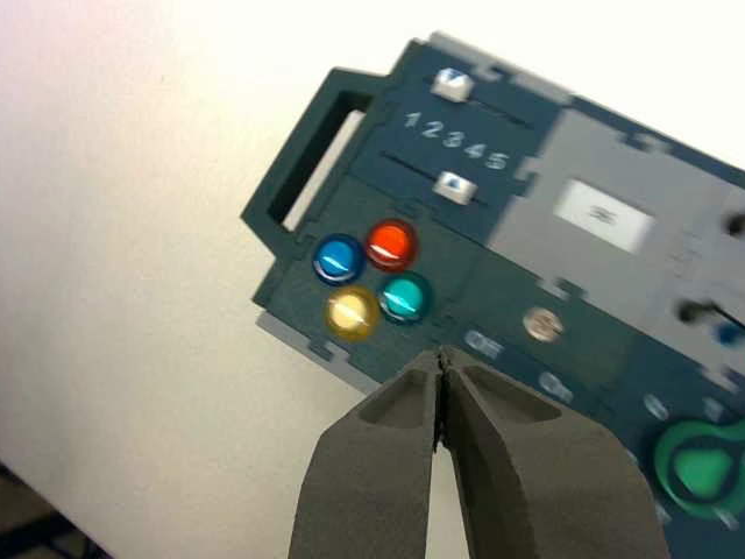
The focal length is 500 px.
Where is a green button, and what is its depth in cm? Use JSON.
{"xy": [404, 298], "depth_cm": 27.9}
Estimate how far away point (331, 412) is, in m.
0.37
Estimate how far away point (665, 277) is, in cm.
27.1
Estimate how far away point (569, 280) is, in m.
0.28
